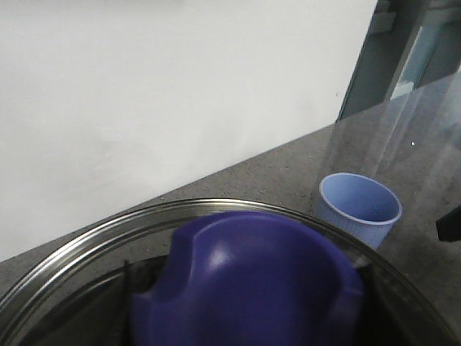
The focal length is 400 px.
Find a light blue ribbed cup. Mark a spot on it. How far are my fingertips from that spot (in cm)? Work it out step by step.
Where the fingertips would meet: pixel (252, 294), depth ≈ 11.6 cm
Light blue ribbed cup: pixel (355, 203), depth ≈ 44.2 cm
Ahead = object depth - fingertip depth = 44.2 - 11.6 = 32.6 cm
Right of the fingertips ≈ 11.2 cm
Down from the fingertips ≈ -0.7 cm
Distance = √(ahead² + right² + down²) = √(32.6² + 11.2² + (-0.7)²) = 34.5 cm
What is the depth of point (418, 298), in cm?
16.0
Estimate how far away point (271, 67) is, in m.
0.54
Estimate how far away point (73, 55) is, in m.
0.33
